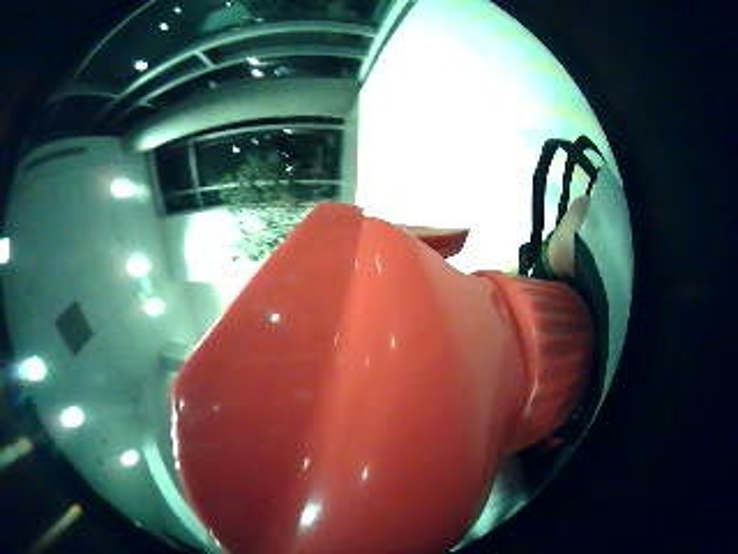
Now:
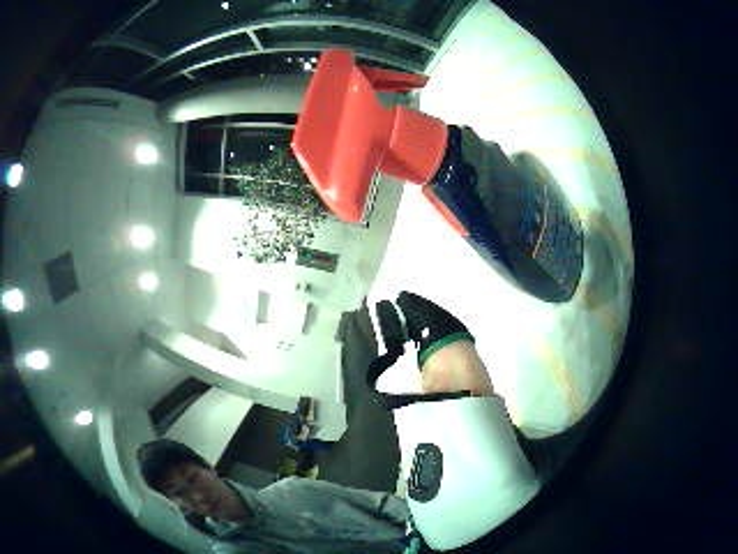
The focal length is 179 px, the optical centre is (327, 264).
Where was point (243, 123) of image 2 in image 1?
[207, 135]
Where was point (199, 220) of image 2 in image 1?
[187, 236]
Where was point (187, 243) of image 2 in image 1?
[181, 261]
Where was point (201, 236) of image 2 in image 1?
[193, 251]
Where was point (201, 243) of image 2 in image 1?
[194, 257]
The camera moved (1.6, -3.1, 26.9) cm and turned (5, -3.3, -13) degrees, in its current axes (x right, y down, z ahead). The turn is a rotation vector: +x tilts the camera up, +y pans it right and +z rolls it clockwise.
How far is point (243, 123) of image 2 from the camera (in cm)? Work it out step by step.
Match in image 1: (207, 135)
Lens distortion: too large to triangulate
Depth ≈ 253.2 cm
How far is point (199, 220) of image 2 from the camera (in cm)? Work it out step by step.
Match in image 1: (187, 236)
Lens distortion: too large to triangulate
Depth ≈ 301.7 cm
